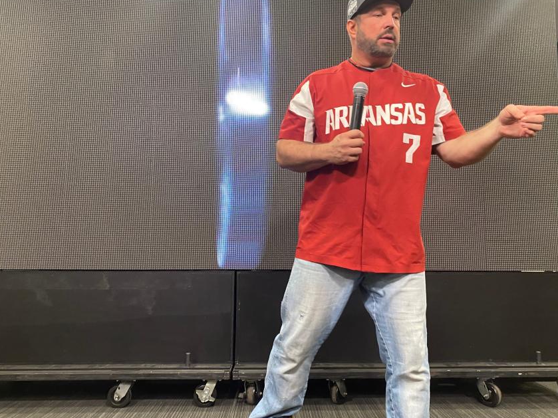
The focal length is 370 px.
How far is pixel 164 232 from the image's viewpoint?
1.86m

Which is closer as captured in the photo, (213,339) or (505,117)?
(505,117)

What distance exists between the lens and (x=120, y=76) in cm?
191

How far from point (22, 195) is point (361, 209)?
1.73 metres

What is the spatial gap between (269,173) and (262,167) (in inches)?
1.7

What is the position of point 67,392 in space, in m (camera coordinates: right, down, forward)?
(-1.04, 0.91, 1.89)

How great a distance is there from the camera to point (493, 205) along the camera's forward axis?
1828 millimetres

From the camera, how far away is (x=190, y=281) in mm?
1828

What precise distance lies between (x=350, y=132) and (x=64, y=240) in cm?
158

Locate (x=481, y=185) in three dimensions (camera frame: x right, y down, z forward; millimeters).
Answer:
(1014, -116, 1830)

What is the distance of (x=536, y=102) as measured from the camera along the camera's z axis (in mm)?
1860

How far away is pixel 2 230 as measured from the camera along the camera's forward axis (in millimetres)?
1908

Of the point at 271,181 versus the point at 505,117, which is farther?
the point at 271,181

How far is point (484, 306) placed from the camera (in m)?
1.78

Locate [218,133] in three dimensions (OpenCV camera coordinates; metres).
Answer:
(-0.30, -0.38, 1.87)

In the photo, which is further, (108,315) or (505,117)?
(108,315)

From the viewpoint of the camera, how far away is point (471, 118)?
6.06 feet

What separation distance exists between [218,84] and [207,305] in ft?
3.57

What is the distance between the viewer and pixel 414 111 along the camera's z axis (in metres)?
1.09

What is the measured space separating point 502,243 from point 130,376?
1.87m

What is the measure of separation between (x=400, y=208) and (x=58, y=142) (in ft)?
5.62
